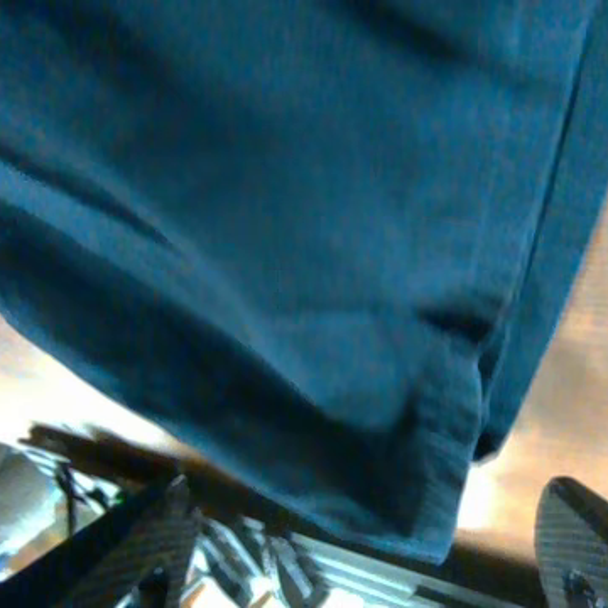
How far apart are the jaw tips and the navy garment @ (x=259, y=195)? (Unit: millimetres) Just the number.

114

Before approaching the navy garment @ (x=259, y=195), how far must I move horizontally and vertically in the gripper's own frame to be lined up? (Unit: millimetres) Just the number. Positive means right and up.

(-35, 29)

